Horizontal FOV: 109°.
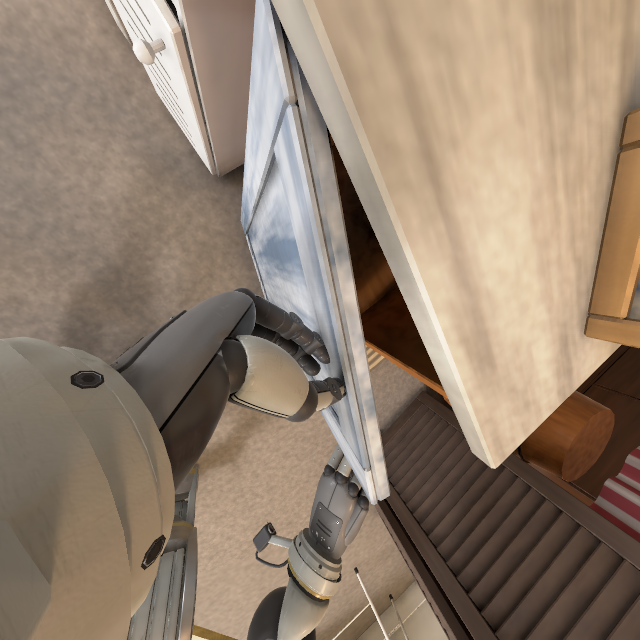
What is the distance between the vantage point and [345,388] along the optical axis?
14.3cm

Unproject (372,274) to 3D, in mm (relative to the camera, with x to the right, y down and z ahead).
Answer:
(100, -87, 427)

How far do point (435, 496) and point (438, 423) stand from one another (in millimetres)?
235

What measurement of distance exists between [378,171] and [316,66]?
4.1cm

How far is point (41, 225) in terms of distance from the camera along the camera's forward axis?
49.5 cm

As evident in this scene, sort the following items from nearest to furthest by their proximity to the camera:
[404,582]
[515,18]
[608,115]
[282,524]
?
[515,18] < [608,115] < [282,524] < [404,582]

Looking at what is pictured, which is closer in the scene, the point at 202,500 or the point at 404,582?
the point at 202,500

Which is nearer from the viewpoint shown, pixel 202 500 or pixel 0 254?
pixel 0 254

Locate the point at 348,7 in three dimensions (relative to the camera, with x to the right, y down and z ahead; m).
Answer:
(0.009, -0.100, 0.072)

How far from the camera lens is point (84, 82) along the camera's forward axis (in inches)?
18.35

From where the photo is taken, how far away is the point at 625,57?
0.12 metres

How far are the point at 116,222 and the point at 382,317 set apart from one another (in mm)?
653

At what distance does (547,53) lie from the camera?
0.331 feet

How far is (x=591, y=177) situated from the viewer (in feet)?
0.43

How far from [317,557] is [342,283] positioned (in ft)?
1.01

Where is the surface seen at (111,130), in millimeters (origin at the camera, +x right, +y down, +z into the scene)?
(-461, -419, 496)

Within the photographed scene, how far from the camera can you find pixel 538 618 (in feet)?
1.58

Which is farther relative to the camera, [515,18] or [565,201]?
[565,201]

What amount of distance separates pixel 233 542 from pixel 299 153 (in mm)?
1270

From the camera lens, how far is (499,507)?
2.028ft

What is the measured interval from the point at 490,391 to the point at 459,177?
5.17 inches

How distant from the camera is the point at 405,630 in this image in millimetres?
1305

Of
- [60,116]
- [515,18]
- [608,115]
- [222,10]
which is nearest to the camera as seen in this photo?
[515,18]
